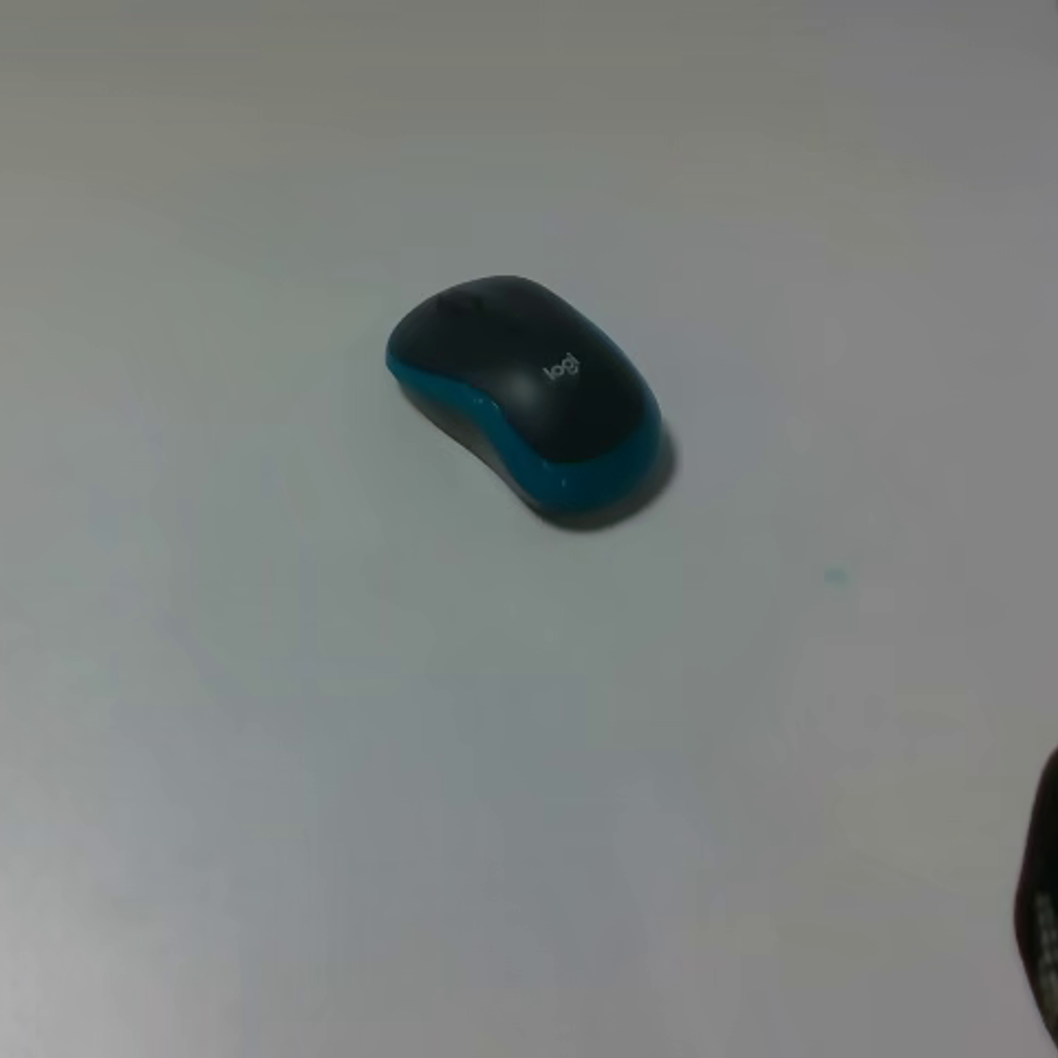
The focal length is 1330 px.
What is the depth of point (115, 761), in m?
0.37
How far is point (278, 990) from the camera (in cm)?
33.5
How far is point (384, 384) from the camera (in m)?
0.43
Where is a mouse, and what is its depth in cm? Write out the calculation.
Pixel: (534, 395)
Edge pixels: (429, 298), (642, 486)
Size in pixels = sqrt((642 - 429)^2 + (486 - 298)^2) = 284 px
Real size ≈ 8.9 cm
Distance from the camera = focal length * real size / size in pixels = 1330 * 8.9 / 284 = 41.7 cm
